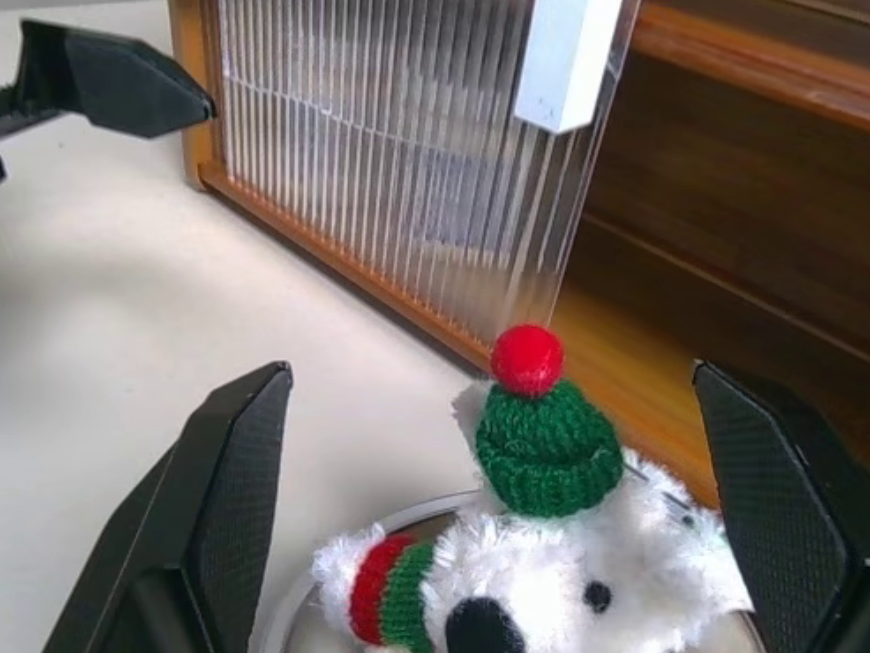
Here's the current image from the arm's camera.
Report x, y, z in inches for the toy, relative to the camera, with axes x right, y down, z forward. (1.2, 1.9, 5.8)
In the camera's frame, with x right, y down, z forward, what is the (x, y, z) position of the red pom-pom in inches? (0.7, 0.1, 5.4)
